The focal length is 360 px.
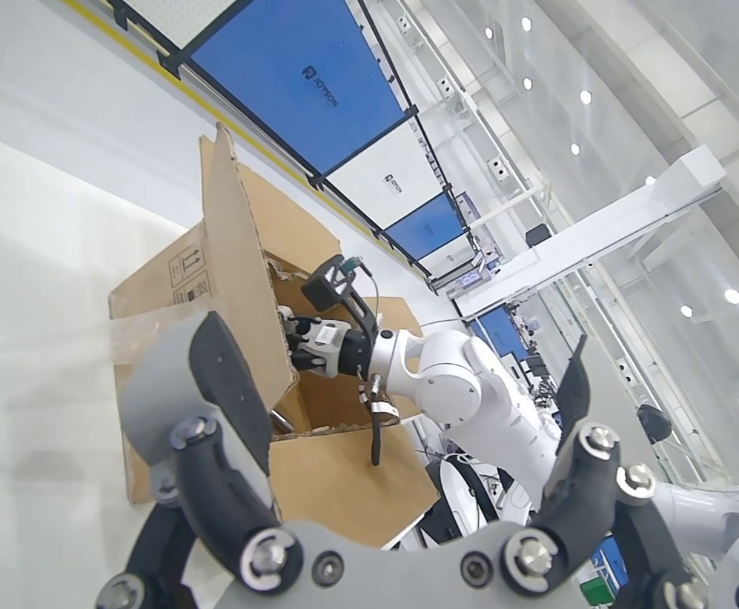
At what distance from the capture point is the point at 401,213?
432.0cm

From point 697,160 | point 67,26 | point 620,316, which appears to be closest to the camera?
point 67,26

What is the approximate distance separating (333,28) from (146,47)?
1079 millimetres

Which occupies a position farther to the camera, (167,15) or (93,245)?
(167,15)

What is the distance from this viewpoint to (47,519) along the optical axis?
0.906ft

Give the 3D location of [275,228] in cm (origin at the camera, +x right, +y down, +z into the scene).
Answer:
(-12.6, -10.3, 49.4)

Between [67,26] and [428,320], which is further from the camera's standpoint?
[428,320]

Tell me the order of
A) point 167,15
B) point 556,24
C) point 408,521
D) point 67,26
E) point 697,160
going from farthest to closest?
point 556,24
point 697,160
point 167,15
point 67,26
point 408,521

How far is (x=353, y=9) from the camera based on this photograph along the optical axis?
2199 millimetres

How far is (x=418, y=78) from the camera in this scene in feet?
19.548

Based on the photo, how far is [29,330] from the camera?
1.116ft

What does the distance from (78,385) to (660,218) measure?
640.3 cm

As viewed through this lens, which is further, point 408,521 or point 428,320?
point 428,320

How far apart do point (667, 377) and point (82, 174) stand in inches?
320.46

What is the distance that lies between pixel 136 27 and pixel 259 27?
0.645 metres

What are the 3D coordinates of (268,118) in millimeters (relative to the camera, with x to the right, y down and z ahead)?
(-732, -1357, 2669)

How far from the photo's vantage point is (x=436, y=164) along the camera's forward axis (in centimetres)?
377.2

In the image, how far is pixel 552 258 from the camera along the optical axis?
5.575m

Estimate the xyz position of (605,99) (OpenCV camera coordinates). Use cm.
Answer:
(368.9, -324.2, 520.4)

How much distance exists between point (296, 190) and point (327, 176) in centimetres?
49.8

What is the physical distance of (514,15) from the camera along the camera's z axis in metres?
5.827

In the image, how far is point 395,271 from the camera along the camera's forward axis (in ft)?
15.057

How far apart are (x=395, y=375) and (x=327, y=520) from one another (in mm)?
161
